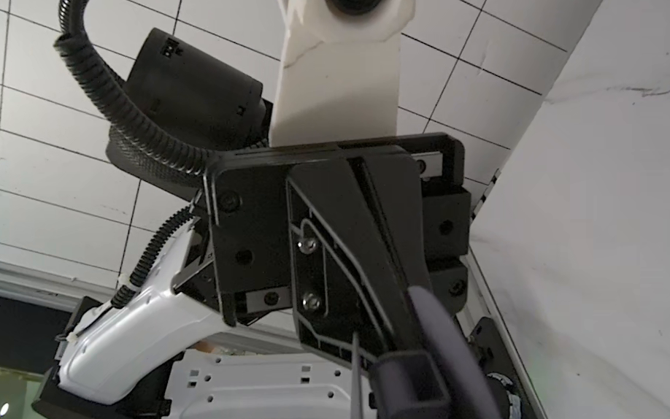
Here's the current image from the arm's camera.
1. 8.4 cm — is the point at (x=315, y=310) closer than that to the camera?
No.
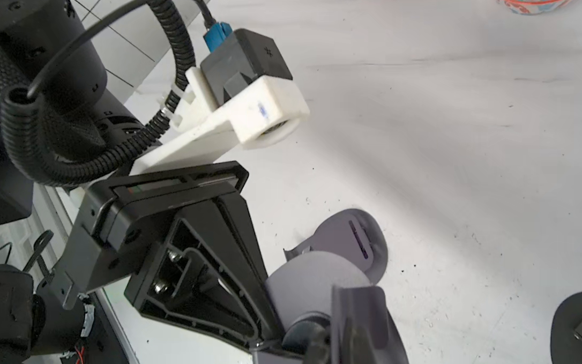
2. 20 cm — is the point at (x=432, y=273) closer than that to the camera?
No.
